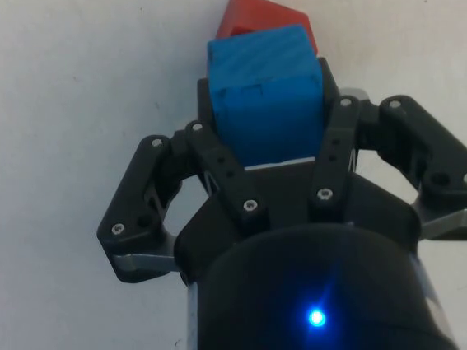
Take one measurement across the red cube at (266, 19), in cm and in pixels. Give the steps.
True size ≈ 5.1 cm
Endpoints: (224, 13), (310, 26)
Size in pixels = √((310 − 224)² + (26 − 13)²) = 87 px
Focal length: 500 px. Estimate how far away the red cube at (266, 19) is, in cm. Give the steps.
Distance from the camera = focal length × true size / size in pixels = 500 × 5.1 / 87 = 29.3 cm
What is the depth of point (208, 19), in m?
0.314
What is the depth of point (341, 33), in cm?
31.7
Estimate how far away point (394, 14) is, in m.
0.309
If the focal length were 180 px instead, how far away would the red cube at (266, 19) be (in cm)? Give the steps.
Distance from the camera = focal length × true size / size in pixels = 180 × 5.1 / 87 = 10.6 cm
